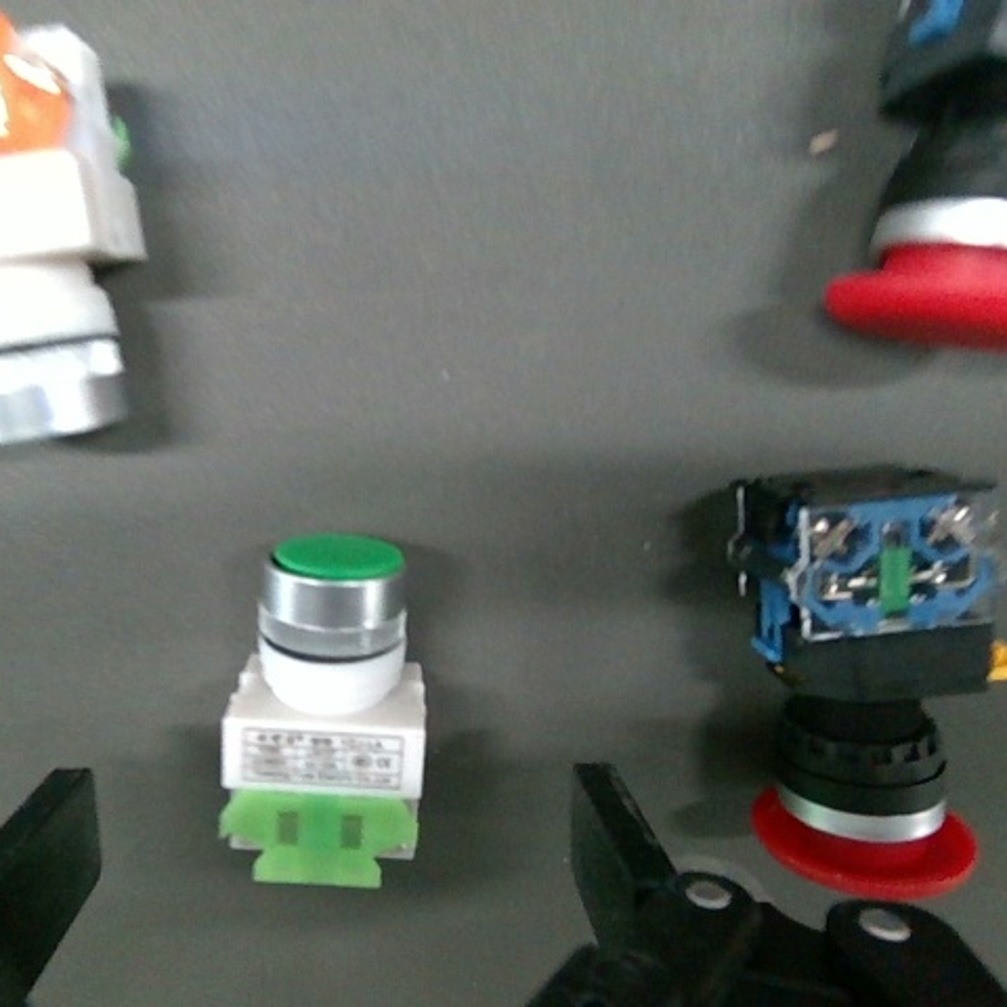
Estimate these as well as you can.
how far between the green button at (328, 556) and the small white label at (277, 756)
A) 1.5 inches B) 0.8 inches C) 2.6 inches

A

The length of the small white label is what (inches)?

1.1 inches

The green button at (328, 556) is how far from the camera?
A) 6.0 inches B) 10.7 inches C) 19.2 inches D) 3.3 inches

A

